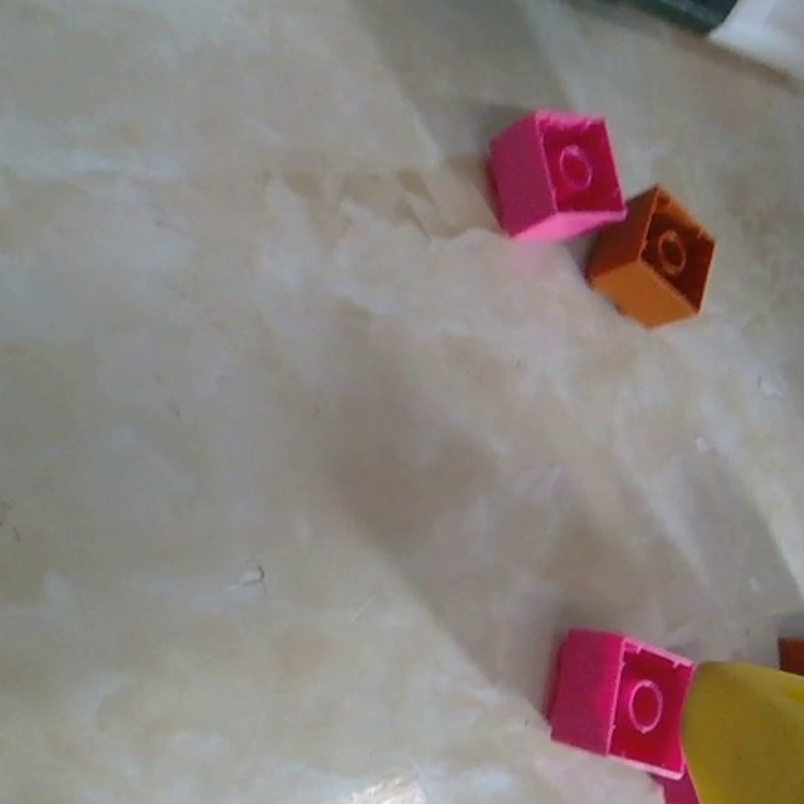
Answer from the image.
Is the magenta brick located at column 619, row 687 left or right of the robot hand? right
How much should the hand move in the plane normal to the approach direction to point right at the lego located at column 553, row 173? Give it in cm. right 6.5, up 4.7
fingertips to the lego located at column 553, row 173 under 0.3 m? yes
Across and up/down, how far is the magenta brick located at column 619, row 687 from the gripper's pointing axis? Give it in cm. right 7.9, down 7.6
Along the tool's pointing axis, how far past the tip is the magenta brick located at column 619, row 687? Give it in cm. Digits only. 7.6
